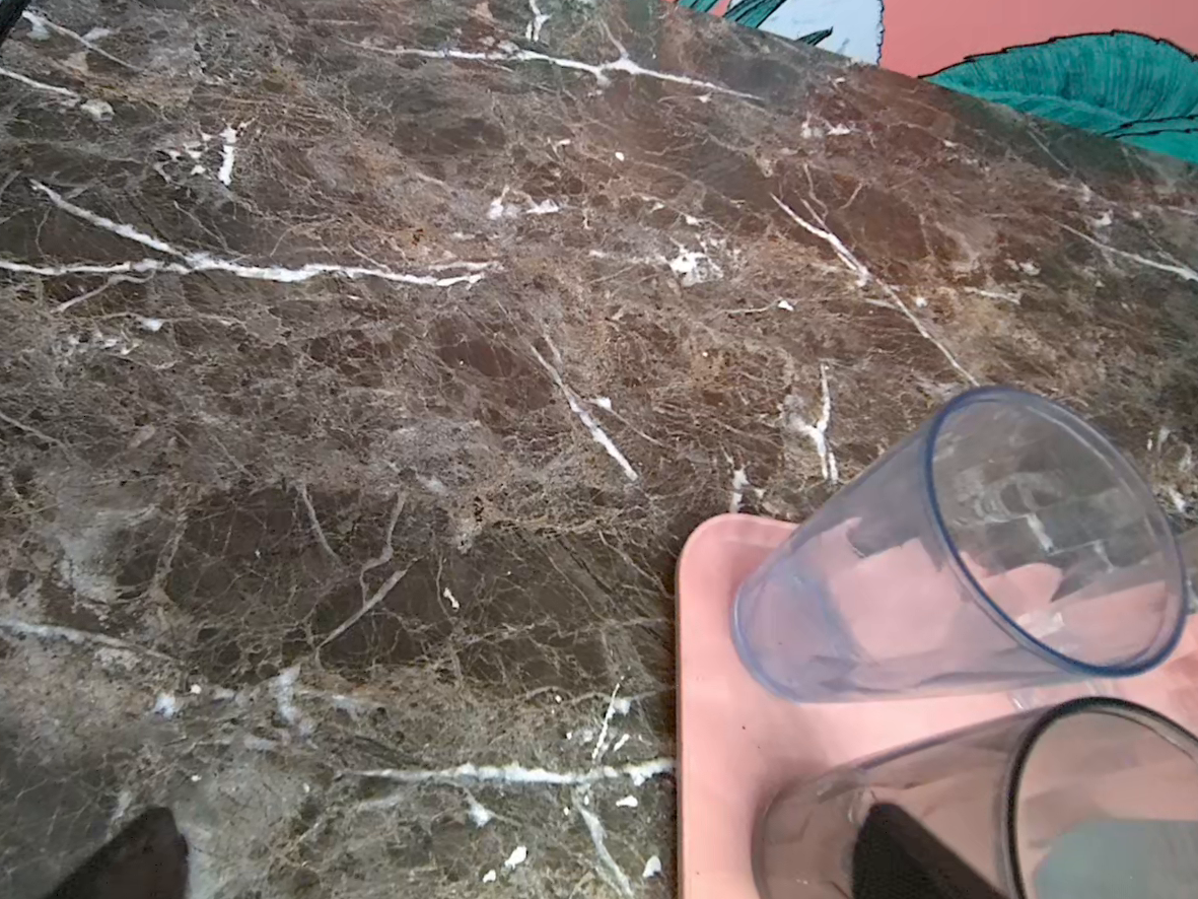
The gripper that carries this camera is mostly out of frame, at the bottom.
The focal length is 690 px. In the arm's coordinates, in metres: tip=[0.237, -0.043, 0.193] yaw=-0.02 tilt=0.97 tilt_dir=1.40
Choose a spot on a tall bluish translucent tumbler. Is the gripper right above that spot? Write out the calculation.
Tall bluish translucent tumbler: at (928, 588)
Going straight down, the gripper lands at: (397, 842)
Gap right in the image ≈ 0.133 m
Gap up in the image ≈ 0.059 m
Image right, in the arm's axes = (cos(yaw), sin(yaw)) = (cos(-0.02), sin(-0.02)) = (1.000, -0.020)
Image up, in the arm's axes = (-sin(yaw), cos(yaw)) = (0.020, 1.000)
Move = gap right * image right + gap up * image up = 0.133 * (1.000, -0.020) + 0.059 * (0.020, 1.000) = (0.134, 0.056) m
Goal = tip + move = (0.237, -0.043) + (0.134, 0.056) = (0.371, 0.013) m
Distance to move = sqrt(0.134^2 + 0.056^2) = 0.145 m
Lined up (within 0.02 m)? 0.145 >= 0.02, so no
